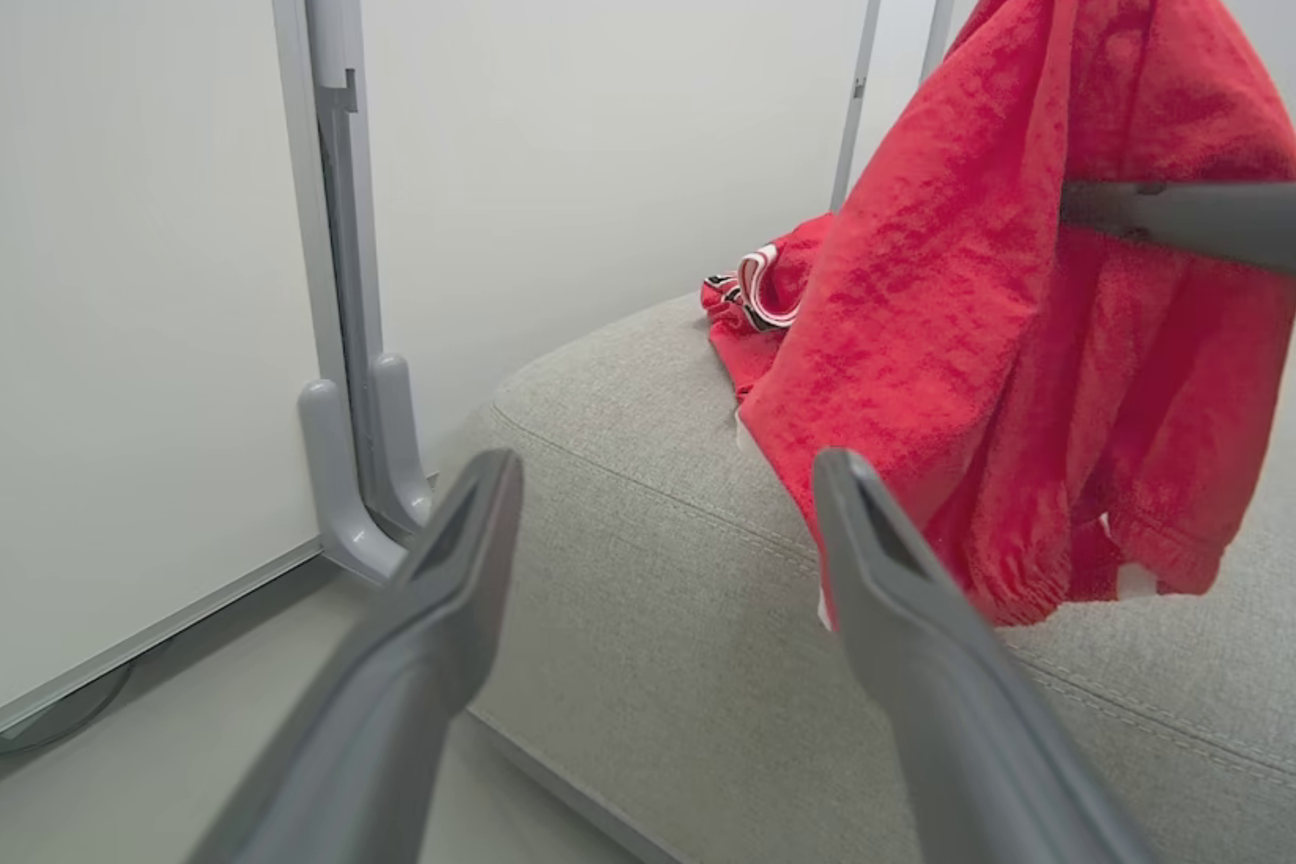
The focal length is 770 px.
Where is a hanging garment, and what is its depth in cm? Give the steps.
Position in the image: (1038, 287)
Edges: (884, 139), (1260, 465)
Apparent span = sqrt((1260 - 884)**2 + (465 - 139)**2) = 498 px
True span ~ 13.2 cm
Distance = focal length * true span / apparent span = 770 * 13.2 / 498 = 20.4 cm
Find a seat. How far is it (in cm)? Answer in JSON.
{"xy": [1258, 696], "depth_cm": 30.2}
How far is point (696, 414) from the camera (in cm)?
45.7
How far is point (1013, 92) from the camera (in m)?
0.195
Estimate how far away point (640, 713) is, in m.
0.431
